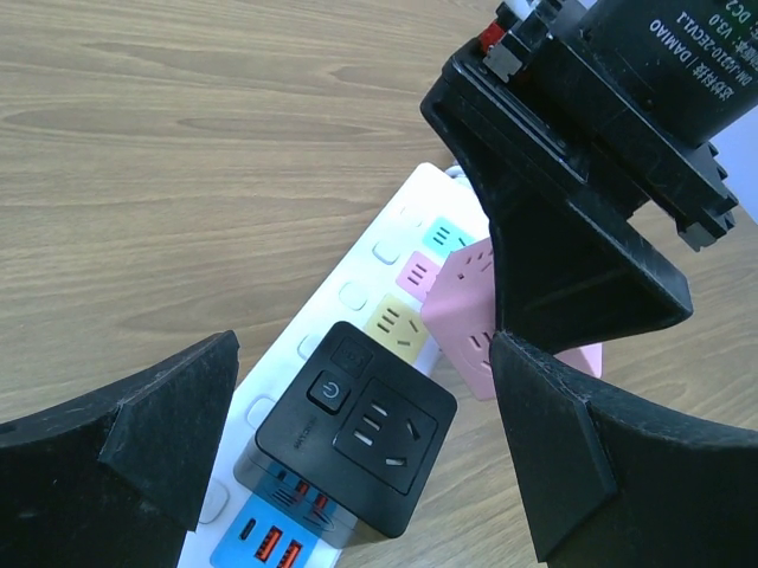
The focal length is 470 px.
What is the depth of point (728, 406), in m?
0.390
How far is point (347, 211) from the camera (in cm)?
33.5
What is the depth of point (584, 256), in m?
0.150
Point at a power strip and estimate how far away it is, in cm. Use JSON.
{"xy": [432, 218], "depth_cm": 32.3}
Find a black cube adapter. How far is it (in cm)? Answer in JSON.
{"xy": [340, 456], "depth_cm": 15.5}
